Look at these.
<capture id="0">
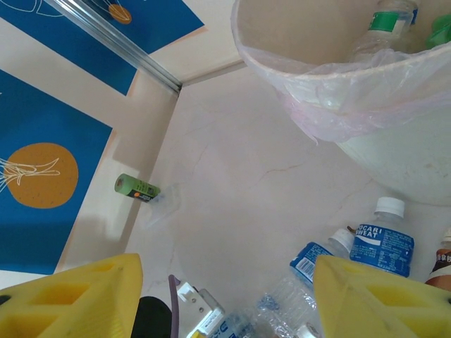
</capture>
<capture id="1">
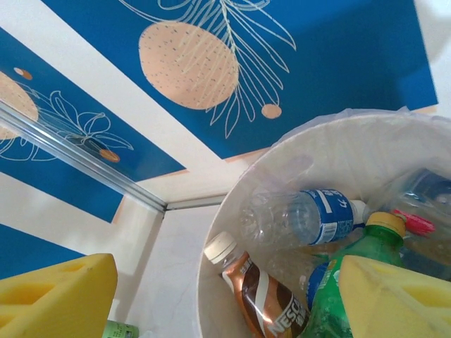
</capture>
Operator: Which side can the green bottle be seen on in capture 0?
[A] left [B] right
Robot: A
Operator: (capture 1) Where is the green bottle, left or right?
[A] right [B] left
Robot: A
